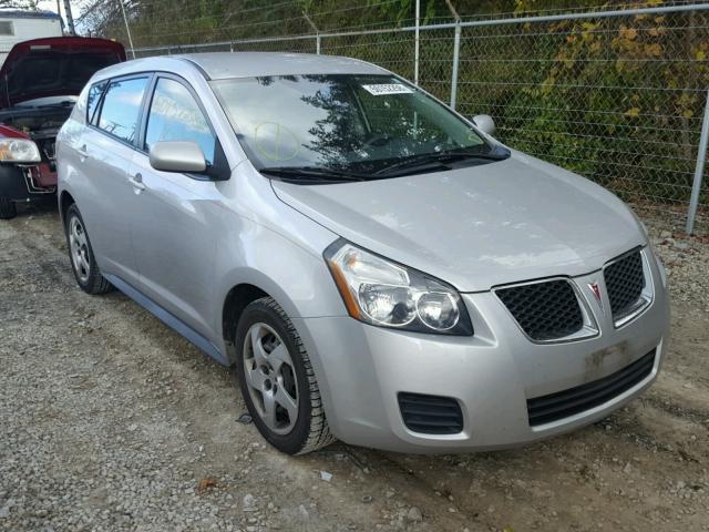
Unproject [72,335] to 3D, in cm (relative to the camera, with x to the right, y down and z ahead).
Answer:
(-193, 47, 450)

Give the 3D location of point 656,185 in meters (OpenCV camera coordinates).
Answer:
(3.12, -0.83, 6.79)

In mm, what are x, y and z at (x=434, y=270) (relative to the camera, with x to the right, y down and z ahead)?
(300, 19, 2455)

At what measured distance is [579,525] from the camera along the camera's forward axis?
2549 millimetres

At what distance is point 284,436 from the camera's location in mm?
2975

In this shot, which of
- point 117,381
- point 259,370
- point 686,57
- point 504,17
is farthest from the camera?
point 504,17

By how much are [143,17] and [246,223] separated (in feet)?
61.5

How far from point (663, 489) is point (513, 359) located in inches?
39.9

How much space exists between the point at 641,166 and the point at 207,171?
5.08 m

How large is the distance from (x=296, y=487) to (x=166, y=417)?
37.6 inches

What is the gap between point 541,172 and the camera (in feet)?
11.6

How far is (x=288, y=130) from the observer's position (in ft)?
11.1

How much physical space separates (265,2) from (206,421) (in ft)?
41.8

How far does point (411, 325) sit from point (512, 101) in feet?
19.4

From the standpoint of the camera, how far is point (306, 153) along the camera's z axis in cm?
329

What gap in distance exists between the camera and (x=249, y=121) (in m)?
3.35

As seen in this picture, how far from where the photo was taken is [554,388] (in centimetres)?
245

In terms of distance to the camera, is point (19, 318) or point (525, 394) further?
point (19, 318)

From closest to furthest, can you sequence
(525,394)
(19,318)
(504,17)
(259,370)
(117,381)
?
(525,394)
(259,370)
(117,381)
(19,318)
(504,17)

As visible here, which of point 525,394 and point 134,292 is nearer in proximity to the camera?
point 525,394

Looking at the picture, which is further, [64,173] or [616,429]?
[64,173]

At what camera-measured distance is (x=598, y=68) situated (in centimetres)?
691

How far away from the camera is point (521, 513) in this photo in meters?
2.63
